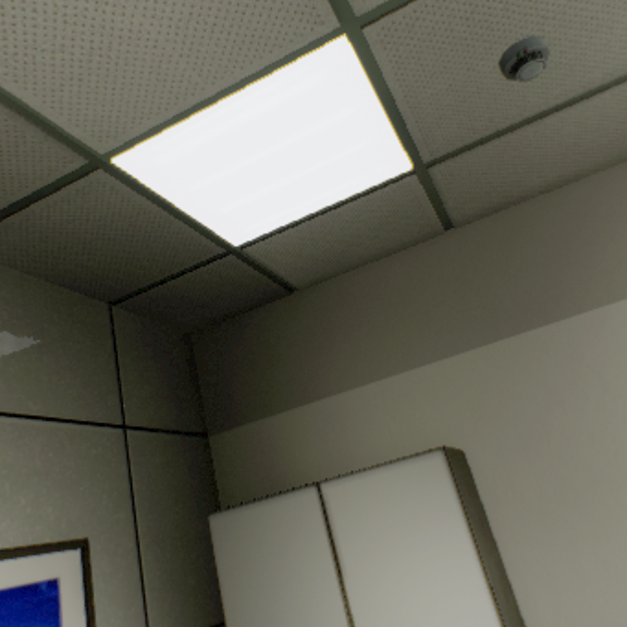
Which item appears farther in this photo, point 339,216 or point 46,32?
point 339,216

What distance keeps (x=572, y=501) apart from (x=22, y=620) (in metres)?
2.39

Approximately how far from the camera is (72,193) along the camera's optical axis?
2.21 meters

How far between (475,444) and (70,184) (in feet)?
7.57

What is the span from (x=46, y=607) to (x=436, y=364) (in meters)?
2.14

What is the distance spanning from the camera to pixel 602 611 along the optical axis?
279 centimetres

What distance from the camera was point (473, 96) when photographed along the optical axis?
2.30 metres

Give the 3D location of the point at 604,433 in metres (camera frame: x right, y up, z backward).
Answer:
(1.37, -0.55, -2.94)

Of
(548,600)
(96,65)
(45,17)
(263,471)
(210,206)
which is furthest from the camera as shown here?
(263,471)

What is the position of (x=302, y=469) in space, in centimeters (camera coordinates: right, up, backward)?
(-7, -88, -344)

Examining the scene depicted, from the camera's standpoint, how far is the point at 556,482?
9.73 ft

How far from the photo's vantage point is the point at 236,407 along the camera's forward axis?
3689 mm

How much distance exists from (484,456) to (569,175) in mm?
1534

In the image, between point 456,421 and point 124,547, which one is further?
point 456,421

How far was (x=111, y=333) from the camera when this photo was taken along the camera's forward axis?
10.3 ft

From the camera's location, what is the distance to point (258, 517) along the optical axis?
9.34ft

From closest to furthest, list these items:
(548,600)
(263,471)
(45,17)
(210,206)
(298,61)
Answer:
(45,17), (298,61), (210,206), (548,600), (263,471)

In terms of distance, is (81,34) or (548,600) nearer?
(81,34)

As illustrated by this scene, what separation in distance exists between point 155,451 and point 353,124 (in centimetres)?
199

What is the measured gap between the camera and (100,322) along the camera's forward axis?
3071mm

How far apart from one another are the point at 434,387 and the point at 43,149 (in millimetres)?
2279

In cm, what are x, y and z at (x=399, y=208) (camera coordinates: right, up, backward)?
(44, 55, -302)

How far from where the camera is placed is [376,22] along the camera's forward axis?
1.81 m
